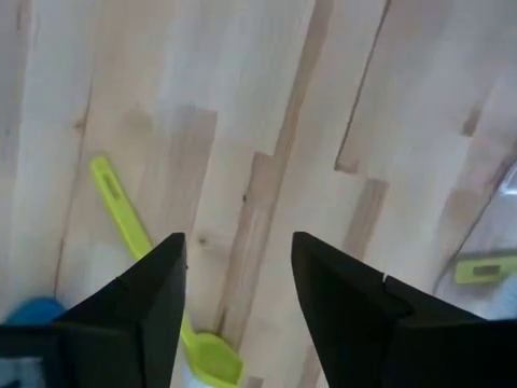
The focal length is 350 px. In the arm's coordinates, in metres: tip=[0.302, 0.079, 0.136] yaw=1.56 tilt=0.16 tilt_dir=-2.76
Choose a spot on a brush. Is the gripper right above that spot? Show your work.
Brush: pixel (134, 244)
Where the gripper would land: (241, 174)
Gap right in the picture: about -0.075 m
Gap up in the picture: about -0.049 m
Picture right, in the arm's axes = (cos(yaw), sin(yaw)) = (cos(1.56), sin(1.56)) = (0.011, 1.000)
Picture up, in the arm's axes = (-sin(yaw), cos(yaw)) = (-1.000, 0.011)
Move = gap right * picture right + gap up * picture up = -0.075 * (0.011, 1.000) + (-0.049) * (-1.000, 0.011) = (0.048, -0.076) m
Goal = tip + move = (0.302, 0.079) + (0.048, -0.076) = (0.350, 0.003) m
Length of the move = sqrt(0.048^2 + (-0.076)^2) = 0.090 m
Lined up (within 0.02 m)? 0.090 >= 0.02, so no
